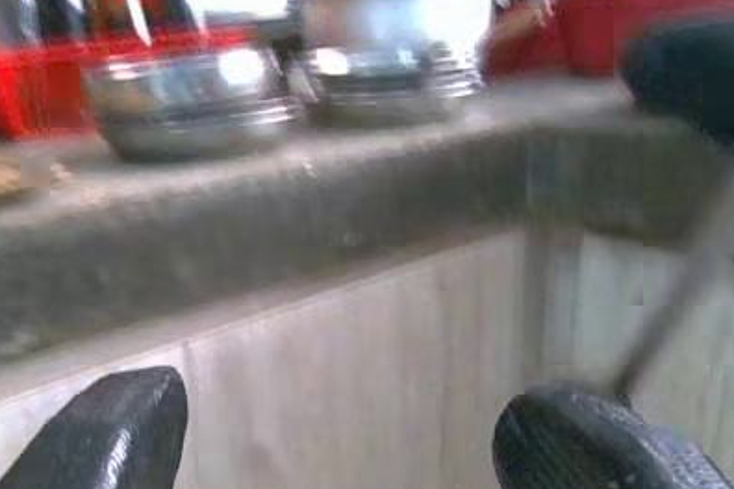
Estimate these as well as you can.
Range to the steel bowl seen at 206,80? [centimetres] Approx. 49.2 centimetres.
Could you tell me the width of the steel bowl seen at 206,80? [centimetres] Approx. 3.5 centimetres.
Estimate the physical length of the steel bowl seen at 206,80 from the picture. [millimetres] Approx. 133 millimetres.
